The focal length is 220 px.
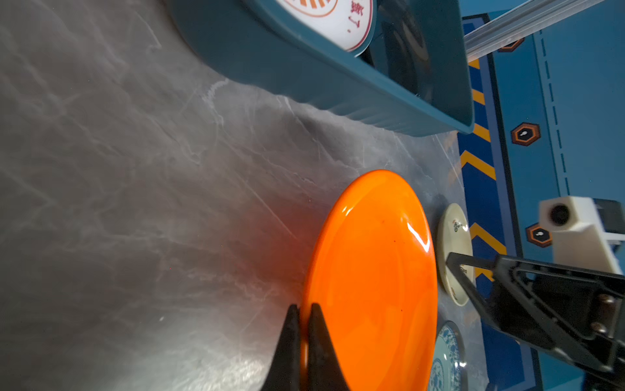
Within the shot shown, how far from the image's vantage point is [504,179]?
48.7cm

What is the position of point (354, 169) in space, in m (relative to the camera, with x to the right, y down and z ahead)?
(0.051, -0.021, 0.223)

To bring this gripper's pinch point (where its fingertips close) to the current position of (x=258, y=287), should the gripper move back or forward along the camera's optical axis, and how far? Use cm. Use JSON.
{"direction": "forward", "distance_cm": 4.7}

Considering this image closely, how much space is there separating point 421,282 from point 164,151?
0.629 feet

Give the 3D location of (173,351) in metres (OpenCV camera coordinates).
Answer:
(-0.065, 0.074, 0.108)

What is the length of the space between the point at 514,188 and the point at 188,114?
0.63 m

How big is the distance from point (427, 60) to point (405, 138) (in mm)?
111

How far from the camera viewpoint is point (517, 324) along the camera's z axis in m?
0.21

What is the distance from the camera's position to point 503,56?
1.604ft

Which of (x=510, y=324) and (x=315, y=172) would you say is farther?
(x=510, y=324)

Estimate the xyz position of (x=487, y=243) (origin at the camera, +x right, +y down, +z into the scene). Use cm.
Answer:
(42.4, 11.2, 50.7)

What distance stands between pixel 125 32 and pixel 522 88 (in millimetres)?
673

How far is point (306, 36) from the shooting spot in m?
0.09

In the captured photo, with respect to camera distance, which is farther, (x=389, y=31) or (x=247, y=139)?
(x=389, y=31)

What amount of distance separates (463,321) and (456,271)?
24.6 cm

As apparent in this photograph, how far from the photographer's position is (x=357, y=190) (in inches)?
4.60

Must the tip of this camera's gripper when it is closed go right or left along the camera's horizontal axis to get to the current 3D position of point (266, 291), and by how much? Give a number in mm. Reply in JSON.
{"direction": "left", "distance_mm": 25}

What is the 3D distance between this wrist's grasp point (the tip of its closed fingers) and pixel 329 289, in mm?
24

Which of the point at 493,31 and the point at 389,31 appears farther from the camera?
the point at 493,31

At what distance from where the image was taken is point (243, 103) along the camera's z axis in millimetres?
148

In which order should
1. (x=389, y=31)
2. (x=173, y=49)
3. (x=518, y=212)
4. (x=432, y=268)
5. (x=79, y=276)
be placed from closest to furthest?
(x=79, y=276), (x=173, y=49), (x=432, y=268), (x=389, y=31), (x=518, y=212)

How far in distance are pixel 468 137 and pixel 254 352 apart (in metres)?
0.63

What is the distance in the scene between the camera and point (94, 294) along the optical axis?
0.09 metres

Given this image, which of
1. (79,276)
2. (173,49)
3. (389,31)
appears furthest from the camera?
(389,31)

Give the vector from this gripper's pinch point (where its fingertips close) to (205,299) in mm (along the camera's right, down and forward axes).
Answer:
(-54, 5, 26)

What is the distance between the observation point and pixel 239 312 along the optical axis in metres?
0.13

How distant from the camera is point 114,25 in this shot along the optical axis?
0.11 metres
